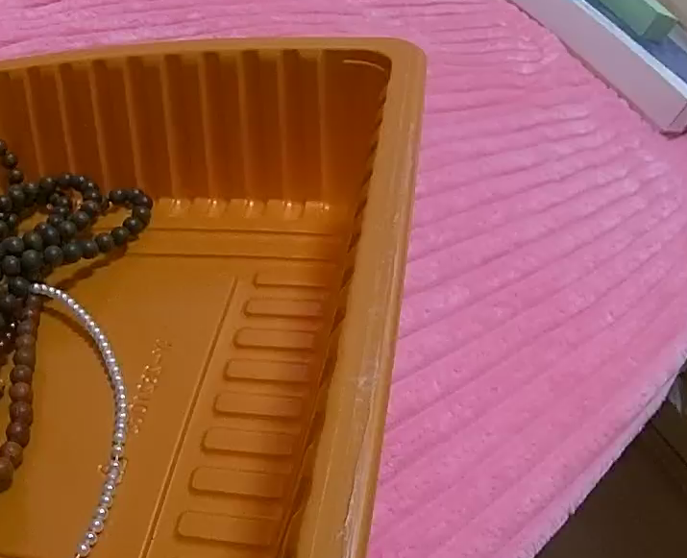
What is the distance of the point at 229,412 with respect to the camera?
0.695 ft

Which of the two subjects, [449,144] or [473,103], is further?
[473,103]

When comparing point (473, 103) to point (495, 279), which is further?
point (473, 103)

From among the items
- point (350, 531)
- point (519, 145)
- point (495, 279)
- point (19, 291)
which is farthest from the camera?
point (519, 145)

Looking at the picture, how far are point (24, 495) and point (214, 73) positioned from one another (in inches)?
6.79

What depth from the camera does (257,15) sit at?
0.512m

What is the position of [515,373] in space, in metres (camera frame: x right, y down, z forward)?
(0.087, 0.045, 0.353)

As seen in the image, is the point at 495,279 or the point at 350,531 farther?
the point at 495,279

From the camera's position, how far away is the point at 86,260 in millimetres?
269

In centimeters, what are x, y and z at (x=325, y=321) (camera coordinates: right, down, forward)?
(-0.6, 1.4, 23.9)

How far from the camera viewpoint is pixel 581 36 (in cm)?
76.8

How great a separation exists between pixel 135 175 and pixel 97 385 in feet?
0.357

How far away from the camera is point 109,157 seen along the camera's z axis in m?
0.293

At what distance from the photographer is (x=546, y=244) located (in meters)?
0.448

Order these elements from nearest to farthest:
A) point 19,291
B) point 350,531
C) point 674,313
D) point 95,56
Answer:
point 350,531, point 19,291, point 95,56, point 674,313

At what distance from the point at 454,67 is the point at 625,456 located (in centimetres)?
86.7

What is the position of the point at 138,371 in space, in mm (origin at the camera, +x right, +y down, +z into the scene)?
(-66, 29, 226)

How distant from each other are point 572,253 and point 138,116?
0.291 m

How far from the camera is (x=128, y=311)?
0.809 feet

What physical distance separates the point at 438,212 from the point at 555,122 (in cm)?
23.8

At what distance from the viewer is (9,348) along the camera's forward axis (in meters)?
0.230

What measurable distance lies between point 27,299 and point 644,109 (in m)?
0.700

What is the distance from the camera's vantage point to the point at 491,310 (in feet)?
1.240
